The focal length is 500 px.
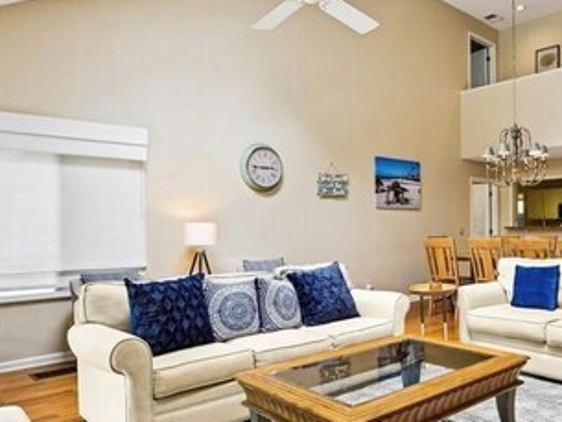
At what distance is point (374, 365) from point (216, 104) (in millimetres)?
3838

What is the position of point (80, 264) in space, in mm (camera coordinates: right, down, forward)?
(-1763, 509, 5047)

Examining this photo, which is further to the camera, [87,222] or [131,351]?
[87,222]

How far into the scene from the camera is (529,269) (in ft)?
12.9

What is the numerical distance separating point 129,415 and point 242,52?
4.30 m

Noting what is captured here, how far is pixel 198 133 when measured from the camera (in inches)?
220

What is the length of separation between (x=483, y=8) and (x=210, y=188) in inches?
221

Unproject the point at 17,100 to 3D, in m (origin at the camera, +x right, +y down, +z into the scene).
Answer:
(-2.12, -0.91, 4.80)

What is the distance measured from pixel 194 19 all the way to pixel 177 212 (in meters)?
2.03

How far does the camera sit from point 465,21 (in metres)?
8.10

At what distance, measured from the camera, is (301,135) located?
6274mm

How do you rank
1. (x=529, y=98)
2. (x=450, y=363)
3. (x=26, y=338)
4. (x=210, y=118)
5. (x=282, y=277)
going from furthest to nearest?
1. (x=529, y=98)
2. (x=210, y=118)
3. (x=26, y=338)
4. (x=282, y=277)
5. (x=450, y=363)

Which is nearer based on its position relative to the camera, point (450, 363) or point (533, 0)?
point (450, 363)

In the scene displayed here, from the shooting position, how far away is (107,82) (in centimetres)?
515

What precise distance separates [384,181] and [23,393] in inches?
187

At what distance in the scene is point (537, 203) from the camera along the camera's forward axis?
26.5 ft

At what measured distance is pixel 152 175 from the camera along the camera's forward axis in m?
5.36

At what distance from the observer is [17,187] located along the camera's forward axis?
4.85 meters

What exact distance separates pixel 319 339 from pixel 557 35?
713 cm

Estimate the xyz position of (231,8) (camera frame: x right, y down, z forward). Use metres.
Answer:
(-0.47, -2.21, 5.80)

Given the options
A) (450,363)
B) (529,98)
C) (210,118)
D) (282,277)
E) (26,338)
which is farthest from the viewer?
(529,98)

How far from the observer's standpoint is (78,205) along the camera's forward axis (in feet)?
16.6

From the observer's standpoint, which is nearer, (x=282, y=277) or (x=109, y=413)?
(x=109, y=413)
